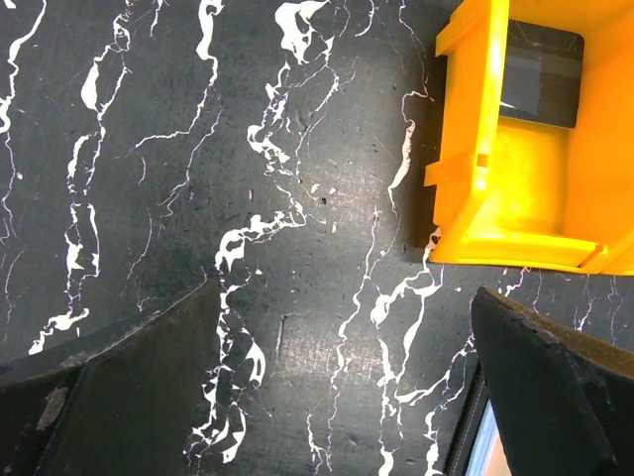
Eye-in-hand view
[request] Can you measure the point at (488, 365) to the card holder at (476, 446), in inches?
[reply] Estimated: 7.9 inches.
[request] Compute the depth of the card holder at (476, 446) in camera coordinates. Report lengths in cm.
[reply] Close to 28.7 centimetres.
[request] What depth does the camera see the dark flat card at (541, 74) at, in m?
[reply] The dark flat card at (541, 74) sits about 0.288 metres away.
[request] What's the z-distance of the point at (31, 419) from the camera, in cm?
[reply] About 6.5 centimetres.
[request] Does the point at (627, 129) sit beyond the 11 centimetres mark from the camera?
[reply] yes
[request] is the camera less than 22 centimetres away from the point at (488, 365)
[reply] yes
